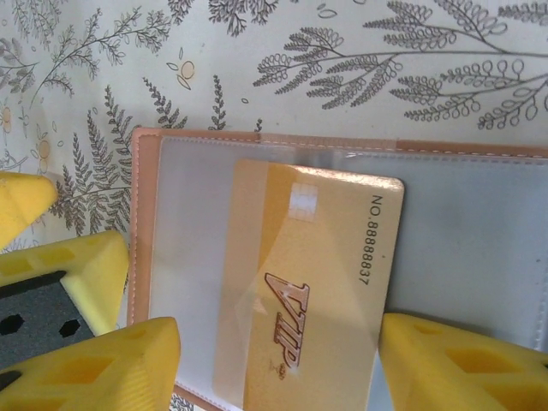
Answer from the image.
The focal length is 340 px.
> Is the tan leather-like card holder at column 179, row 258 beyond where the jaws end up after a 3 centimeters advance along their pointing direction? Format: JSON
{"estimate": true}
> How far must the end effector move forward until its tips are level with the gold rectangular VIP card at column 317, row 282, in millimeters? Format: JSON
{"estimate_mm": 12}
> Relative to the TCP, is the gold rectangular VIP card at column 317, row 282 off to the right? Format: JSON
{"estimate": true}
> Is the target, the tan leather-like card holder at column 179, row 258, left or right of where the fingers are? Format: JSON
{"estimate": "left"}
